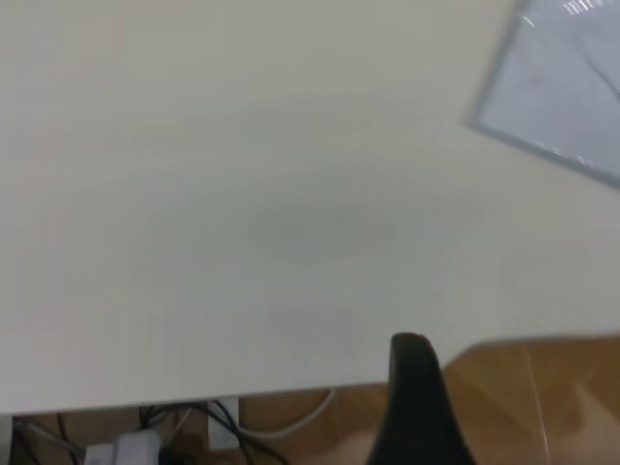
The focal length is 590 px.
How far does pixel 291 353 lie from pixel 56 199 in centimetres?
24.0

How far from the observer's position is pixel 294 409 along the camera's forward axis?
4.043 feet

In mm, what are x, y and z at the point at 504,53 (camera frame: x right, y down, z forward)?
(171, -170, 546)

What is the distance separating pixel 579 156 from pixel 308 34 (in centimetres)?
26.6

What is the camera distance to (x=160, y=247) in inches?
19.30

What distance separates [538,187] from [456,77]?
126 mm

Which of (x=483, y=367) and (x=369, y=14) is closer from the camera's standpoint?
(x=369, y=14)

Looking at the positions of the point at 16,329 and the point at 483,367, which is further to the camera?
the point at 483,367

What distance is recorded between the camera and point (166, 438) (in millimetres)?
1211

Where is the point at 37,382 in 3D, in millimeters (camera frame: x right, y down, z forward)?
(-212, 108, 455)

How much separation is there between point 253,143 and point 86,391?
0.794ft

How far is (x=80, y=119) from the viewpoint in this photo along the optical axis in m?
0.535

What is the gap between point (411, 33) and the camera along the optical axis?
558mm

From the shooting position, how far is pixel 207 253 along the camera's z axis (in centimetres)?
48.8

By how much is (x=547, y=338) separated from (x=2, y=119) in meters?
0.501

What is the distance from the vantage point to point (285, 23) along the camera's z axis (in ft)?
1.856

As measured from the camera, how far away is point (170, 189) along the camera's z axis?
1.668 feet

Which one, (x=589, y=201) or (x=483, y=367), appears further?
(x=483, y=367)

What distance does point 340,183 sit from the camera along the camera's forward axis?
50.7 centimetres

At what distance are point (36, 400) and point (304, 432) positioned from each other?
0.833 metres

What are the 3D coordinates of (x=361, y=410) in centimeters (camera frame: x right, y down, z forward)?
(9.3, 35.2, 122.5)
